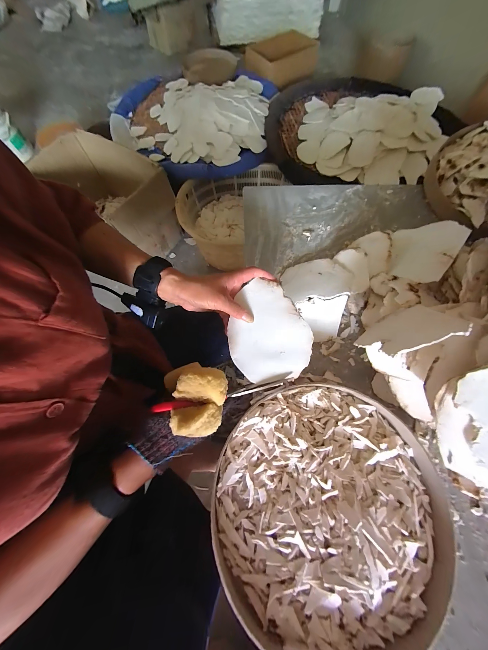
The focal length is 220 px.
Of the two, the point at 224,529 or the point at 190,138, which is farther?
the point at 190,138

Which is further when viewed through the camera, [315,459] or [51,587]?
[315,459]

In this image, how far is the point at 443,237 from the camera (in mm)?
391

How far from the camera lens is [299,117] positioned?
1110mm

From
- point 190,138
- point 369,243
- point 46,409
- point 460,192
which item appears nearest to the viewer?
point 46,409

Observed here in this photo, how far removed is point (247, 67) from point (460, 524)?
2.12 metres

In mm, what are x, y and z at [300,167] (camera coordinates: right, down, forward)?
(252, -704, 972)

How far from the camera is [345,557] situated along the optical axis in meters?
0.27

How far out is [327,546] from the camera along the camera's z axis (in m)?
0.28

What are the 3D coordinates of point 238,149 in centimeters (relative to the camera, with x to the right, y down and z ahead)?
(-2.4, -78.3, 97.4)

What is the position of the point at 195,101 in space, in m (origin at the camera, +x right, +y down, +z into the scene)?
(-0.230, -1.054, 1.030)

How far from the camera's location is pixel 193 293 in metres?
0.30

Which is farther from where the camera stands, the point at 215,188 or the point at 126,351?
the point at 215,188

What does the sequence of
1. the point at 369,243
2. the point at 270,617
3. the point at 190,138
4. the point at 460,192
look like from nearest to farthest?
the point at 270,617 → the point at 369,243 → the point at 460,192 → the point at 190,138

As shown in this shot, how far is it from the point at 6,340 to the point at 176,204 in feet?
3.14

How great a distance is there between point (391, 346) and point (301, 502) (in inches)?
9.63

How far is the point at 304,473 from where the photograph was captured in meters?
0.31

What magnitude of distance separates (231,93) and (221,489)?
1.47 m

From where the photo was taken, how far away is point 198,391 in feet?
0.82

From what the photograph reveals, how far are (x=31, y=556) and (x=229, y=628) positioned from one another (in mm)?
749

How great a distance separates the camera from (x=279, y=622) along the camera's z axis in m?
0.26

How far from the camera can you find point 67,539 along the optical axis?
8.23 inches

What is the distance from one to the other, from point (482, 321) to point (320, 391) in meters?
0.22
